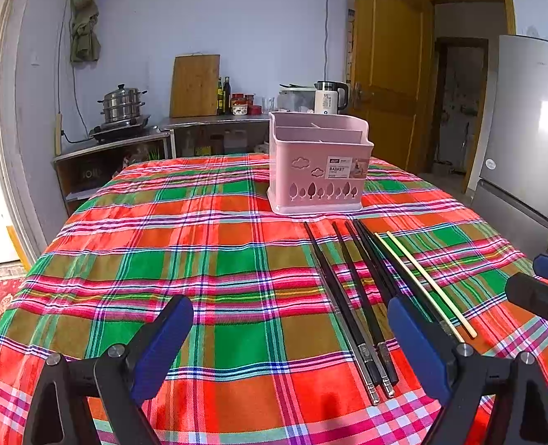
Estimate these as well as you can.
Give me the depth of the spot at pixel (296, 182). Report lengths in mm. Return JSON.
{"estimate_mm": 356}
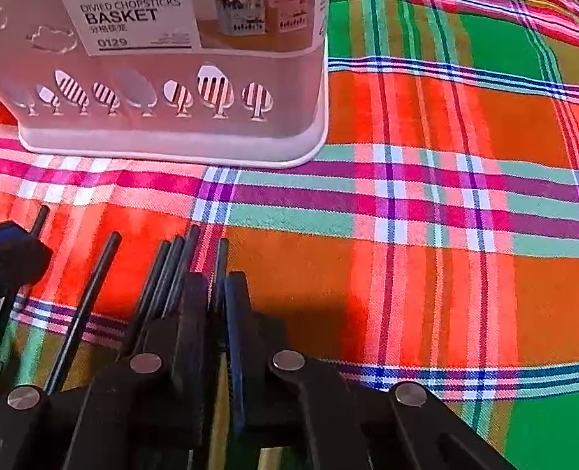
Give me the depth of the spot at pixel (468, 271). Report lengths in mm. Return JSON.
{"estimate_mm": 130}
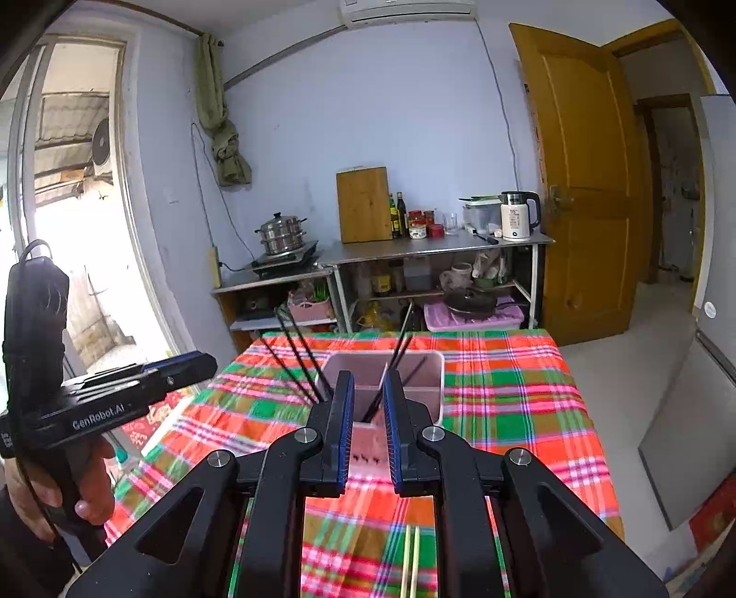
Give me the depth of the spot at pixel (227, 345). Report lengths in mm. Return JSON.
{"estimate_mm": 1571}
